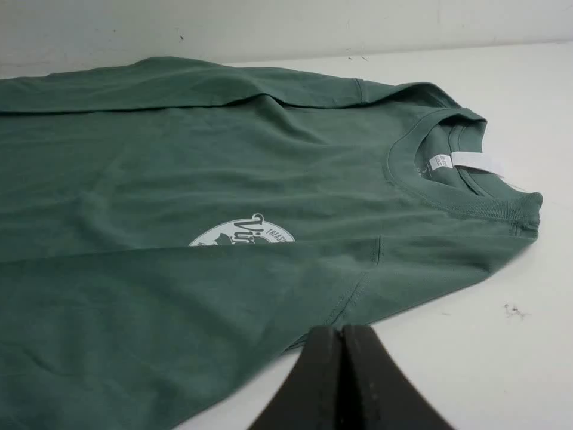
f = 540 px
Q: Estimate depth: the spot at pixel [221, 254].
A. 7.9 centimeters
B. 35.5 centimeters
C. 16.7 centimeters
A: B
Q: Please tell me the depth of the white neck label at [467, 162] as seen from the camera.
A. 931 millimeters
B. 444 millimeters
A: B
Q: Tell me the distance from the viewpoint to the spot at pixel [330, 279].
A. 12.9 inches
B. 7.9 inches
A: A
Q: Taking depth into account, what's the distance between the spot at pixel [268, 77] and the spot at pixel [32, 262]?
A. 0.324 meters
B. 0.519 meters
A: A
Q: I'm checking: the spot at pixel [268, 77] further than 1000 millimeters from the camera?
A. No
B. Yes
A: A
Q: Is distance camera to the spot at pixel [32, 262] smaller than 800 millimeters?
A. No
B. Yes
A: B
